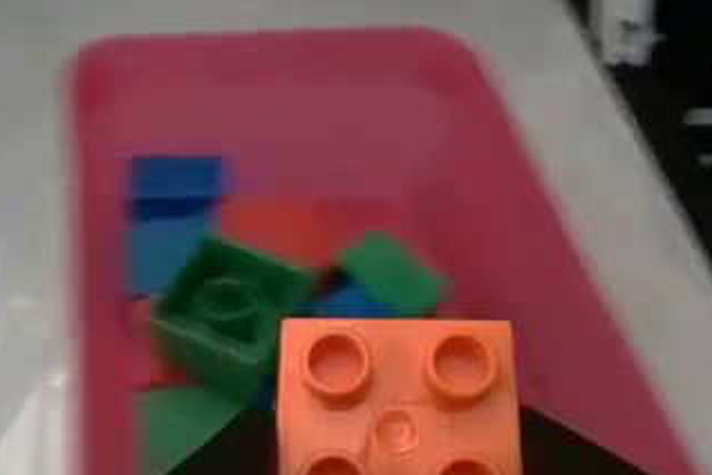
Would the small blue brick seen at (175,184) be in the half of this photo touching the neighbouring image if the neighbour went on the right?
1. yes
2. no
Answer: 2
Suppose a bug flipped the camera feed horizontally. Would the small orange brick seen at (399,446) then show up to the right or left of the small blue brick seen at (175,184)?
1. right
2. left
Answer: 2
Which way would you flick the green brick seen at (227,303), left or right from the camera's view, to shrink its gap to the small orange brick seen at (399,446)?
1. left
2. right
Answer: 2
